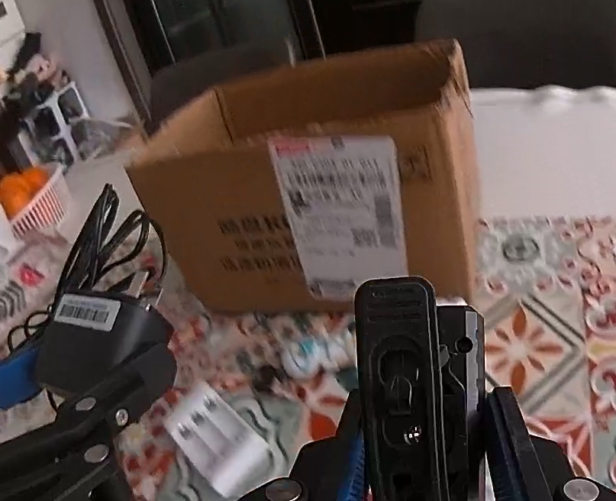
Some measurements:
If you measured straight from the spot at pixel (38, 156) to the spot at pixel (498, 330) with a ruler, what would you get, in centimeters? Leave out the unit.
234.5

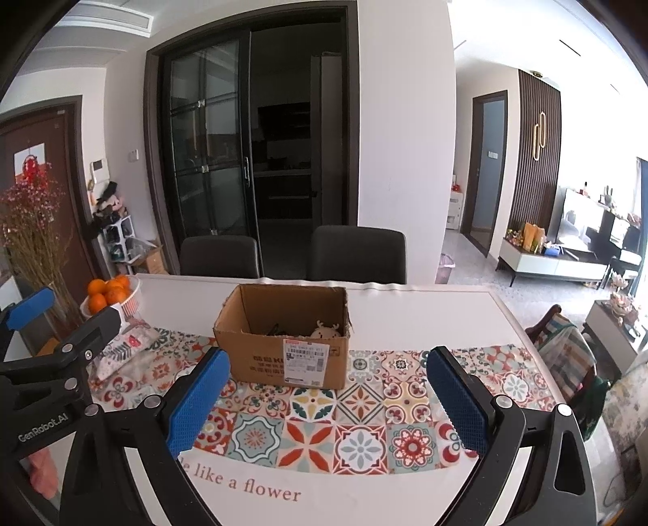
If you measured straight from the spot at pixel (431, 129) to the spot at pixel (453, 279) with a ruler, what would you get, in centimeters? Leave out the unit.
151.3

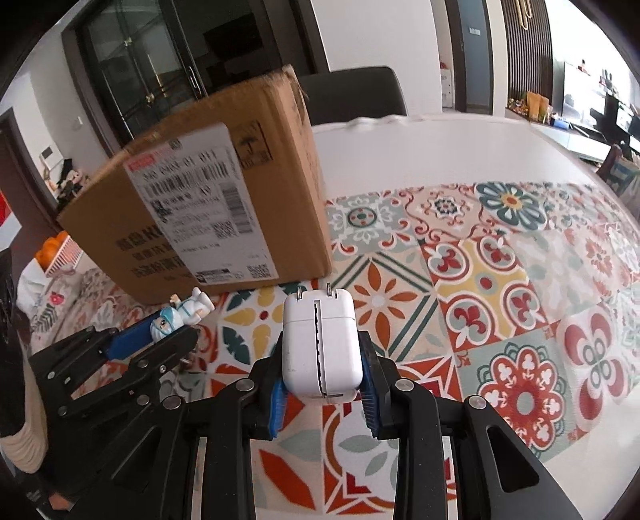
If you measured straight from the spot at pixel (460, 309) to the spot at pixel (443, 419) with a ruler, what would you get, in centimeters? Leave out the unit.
11.7

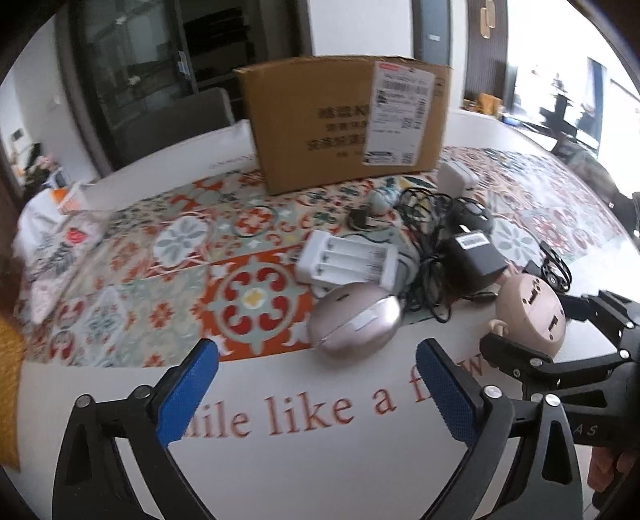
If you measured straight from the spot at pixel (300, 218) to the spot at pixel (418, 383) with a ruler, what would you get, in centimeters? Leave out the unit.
18.9

